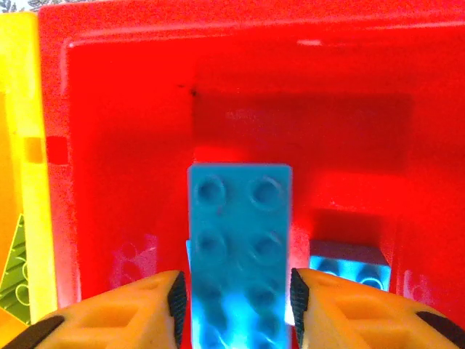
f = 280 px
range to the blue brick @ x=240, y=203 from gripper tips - 1.1 inches
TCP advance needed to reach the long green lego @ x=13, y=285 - 1.9 inches
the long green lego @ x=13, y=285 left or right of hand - Left
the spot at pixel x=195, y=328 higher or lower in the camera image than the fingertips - Lower
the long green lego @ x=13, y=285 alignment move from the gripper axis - 5.0 inches to the left, 2.1 inches down
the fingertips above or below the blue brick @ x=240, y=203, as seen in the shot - Below
